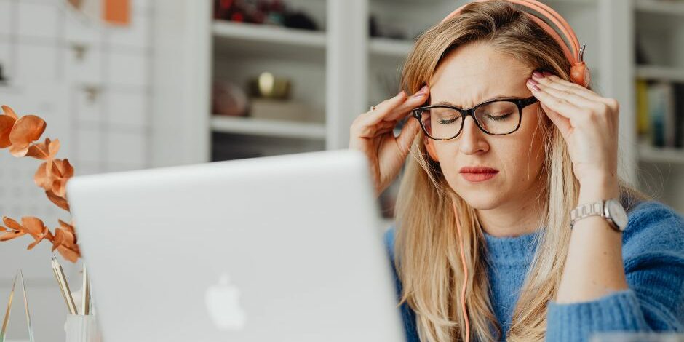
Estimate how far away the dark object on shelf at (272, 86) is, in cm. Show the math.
Edge pixels: (247, 83), (292, 87)
Real span ≈ 17.1 cm
Apparent span = √((292 - 247)² + (87 - 83)²) = 45 px
Focal length ≈ 730 px
Depth = focal length · real span / apparent span = 730 · 17.1 / 45 = 277.4 cm
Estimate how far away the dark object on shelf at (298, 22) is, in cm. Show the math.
Edge pixels: (282, 22), (318, 26)
Real span ≈ 14.1 cm
Apparent span = √((318 - 282)² + (26 - 22)²) = 36 px
Depth = focal length · real span / apparent span = 730 · 14.1 / 36 = 285.9 cm
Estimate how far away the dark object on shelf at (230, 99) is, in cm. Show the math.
Edge pixels: (211, 99), (248, 99)
Real span ≈ 13.5 cm
Apparent span = 248 - 211 = 37 px
Depth = focal length · real span / apparent span = 730 · 13.5 / 37 = 266.4 cm
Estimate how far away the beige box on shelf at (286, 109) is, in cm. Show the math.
Edge pixels: (249, 107), (324, 112)
Real span ≈ 28.2 cm
Apparent span = √((324 - 249)² + (112 - 107)²) = 75 px
Depth = focal length · real span / apparent span = 730 · 28.2 / 75 = 274.5 cm
